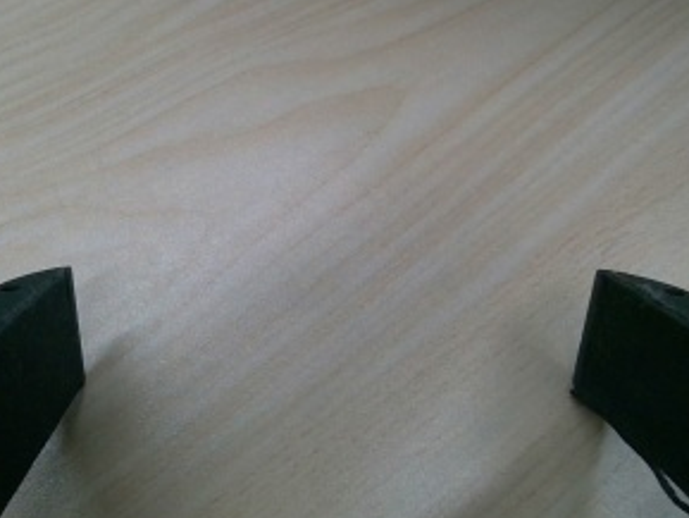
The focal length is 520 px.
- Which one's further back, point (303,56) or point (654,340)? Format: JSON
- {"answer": "point (303,56)"}
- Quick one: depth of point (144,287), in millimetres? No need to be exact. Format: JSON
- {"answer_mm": 103}
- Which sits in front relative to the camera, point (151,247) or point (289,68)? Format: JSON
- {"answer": "point (151,247)"}
